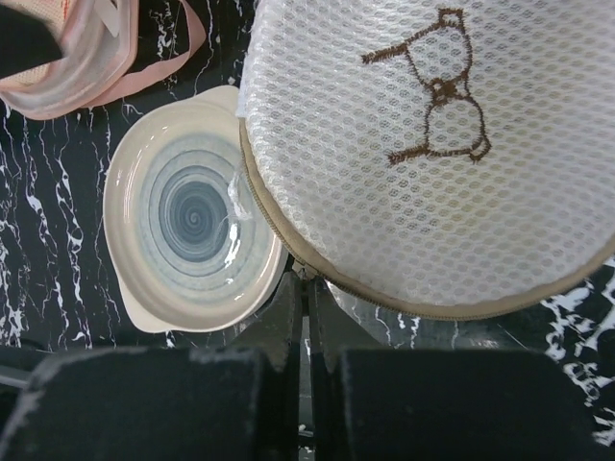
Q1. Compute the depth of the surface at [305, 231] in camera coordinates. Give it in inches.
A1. Around 5.2 inches

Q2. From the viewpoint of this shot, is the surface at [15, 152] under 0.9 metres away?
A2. Yes

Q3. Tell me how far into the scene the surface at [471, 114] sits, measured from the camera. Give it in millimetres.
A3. Around 132 millimetres

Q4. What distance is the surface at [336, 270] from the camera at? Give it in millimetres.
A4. Around 131 millimetres

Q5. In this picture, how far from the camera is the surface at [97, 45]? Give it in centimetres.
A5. Around 32.4 centimetres

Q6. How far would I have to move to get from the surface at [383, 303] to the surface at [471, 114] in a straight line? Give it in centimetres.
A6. Around 7.4 centimetres

